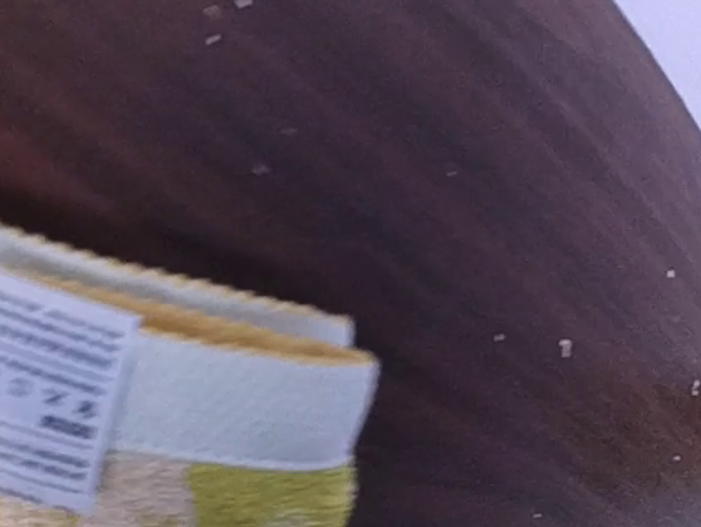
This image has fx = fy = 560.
**Question:** From the camera, how far is the spot at (336,75)?
[A] 71 millimetres
[B] 458 millimetres
[C] 132 millimetres
[D] 246 millimetres
**Answer:** C

**Question:** From the camera, how far is the spot at (359,315)?
[A] 62 millimetres
[B] 129 millimetres
**Answer:** B

**Question:** Give the depth of the spot at (108,37) relative to the camera.
[A] 72 millimetres
[B] 103 millimetres
[C] 51 millimetres
**Answer:** B

**Question:** Which has the lower depth value, the spot at (306,35) or the spot at (600,17)?
[A] the spot at (306,35)
[B] the spot at (600,17)
**Answer:** A

